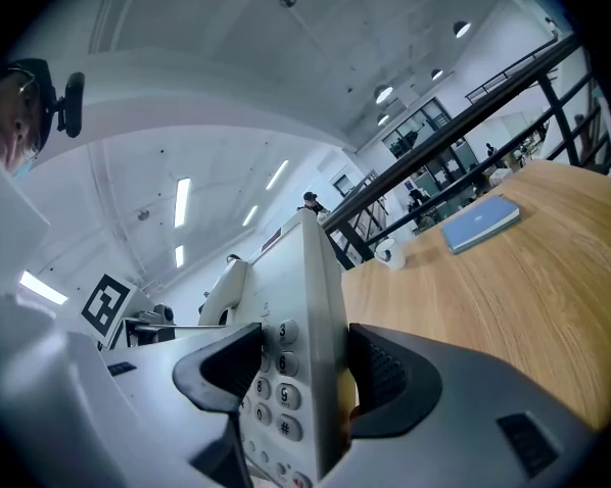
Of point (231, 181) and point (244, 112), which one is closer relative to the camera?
point (244, 112)

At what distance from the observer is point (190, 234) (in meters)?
3.96

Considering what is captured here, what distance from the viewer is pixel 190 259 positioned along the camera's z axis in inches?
177.03

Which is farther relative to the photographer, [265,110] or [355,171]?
[355,171]

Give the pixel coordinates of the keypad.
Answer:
(272, 394)

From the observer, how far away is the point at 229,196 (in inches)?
166.72

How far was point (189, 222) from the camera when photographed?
3589 mm

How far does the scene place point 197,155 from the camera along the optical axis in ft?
7.88

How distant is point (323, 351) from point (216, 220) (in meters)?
5.38

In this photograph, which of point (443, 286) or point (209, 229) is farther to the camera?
point (209, 229)

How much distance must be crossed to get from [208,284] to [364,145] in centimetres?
730.5

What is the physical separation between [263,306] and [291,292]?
32 millimetres

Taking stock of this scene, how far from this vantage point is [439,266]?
1.085 feet

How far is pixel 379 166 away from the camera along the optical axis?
504.6 cm

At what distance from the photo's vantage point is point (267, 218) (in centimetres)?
573.5

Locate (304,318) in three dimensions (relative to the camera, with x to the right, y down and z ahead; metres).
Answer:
(0.000, 0.039, 0.077)

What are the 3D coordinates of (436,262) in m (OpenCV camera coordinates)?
(0.364, 0.051, 0.350)

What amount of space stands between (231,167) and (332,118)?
9.464 feet
